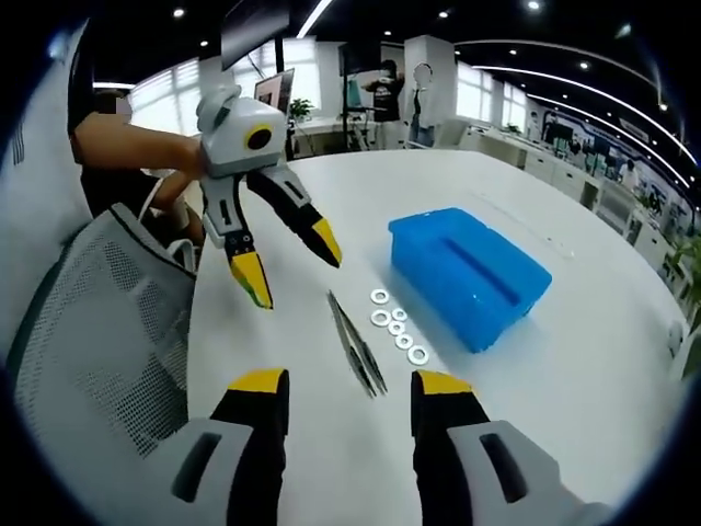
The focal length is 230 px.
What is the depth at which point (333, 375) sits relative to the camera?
0.175 metres

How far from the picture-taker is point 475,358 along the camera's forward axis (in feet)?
0.585

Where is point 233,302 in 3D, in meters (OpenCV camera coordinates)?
(-0.134, 0.039, 0.235)

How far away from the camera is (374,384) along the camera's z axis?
0.551 ft

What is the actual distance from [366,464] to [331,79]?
4523mm

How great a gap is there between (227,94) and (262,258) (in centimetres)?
21.2

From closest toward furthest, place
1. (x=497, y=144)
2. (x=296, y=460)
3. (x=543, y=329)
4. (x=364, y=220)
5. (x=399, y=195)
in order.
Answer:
(x=296, y=460) < (x=543, y=329) < (x=364, y=220) < (x=399, y=195) < (x=497, y=144)

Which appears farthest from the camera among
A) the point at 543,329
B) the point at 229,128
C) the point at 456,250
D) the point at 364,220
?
the point at 364,220

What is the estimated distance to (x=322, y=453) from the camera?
4.87 inches

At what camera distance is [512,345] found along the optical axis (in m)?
0.183

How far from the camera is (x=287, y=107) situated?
70.1cm

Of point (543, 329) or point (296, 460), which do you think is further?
point (543, 329)

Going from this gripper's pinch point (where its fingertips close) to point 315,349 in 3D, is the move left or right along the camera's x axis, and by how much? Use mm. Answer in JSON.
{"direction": "left", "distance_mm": 37}

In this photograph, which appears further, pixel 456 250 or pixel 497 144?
pixel 497 144

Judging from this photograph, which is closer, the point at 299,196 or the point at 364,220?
the point at 299,196

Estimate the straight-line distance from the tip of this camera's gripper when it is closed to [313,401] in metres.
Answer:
0.062

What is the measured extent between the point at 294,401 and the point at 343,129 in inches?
85.67

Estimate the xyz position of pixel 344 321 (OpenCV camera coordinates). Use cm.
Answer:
(-0.8, 5.1, 21.8)

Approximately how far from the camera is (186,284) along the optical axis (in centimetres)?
25.0

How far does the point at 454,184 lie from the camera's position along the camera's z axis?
1.704 feet

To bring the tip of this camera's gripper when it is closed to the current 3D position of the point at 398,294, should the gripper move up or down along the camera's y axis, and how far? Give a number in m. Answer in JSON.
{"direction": "up", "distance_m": 0.034}

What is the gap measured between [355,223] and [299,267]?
0.426 ft

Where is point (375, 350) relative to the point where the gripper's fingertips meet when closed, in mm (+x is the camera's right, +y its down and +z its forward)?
(15, 10, 68)

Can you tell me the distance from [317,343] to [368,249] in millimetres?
153

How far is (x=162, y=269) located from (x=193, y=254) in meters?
0.532

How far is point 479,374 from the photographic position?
16.6cm

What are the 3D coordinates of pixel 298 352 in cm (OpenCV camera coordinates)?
(-4.8, 7.4, 19.1)
